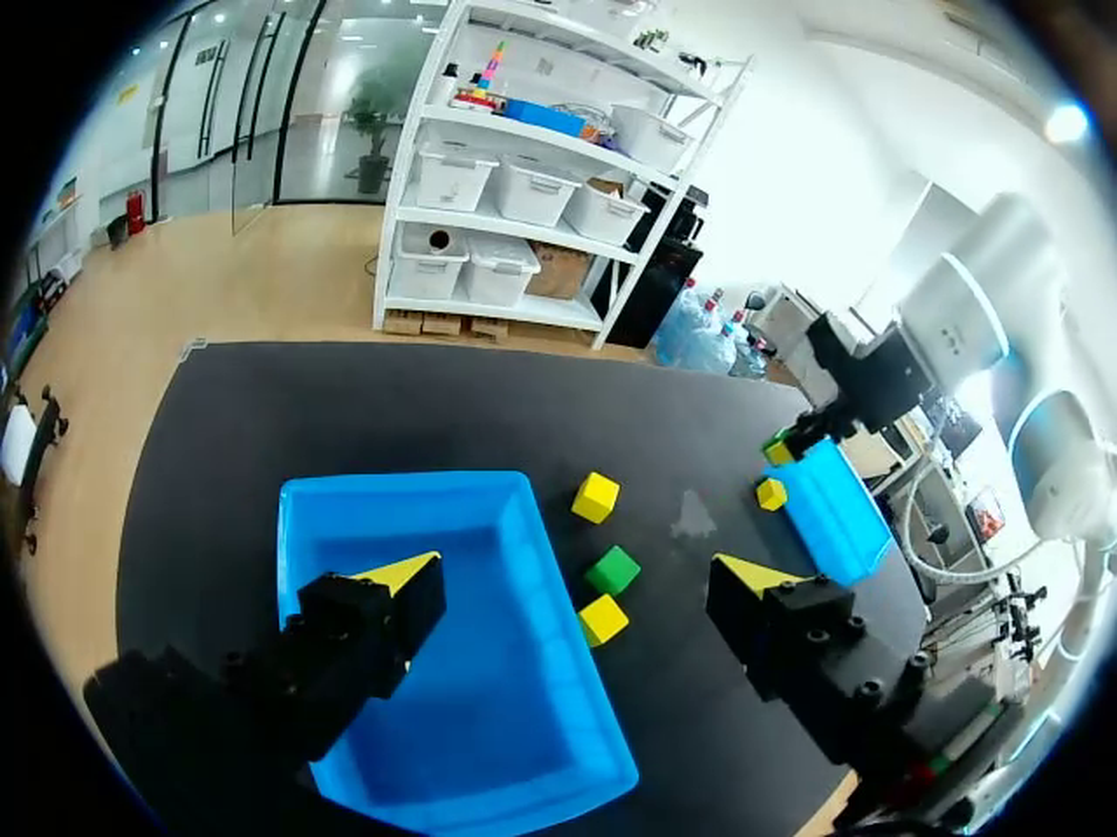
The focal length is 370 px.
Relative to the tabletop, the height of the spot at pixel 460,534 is 0 inches.
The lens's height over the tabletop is 11 inches.
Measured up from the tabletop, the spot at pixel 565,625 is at 2 inches.
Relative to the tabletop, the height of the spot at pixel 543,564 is 2 inches.
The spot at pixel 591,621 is 1 inch above the tabletop.
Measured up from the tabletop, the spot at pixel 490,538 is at 0 inches.
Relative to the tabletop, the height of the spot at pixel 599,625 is 1 inch.
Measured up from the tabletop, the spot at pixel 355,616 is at 8 inches.
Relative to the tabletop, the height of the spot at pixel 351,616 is 8 inches.
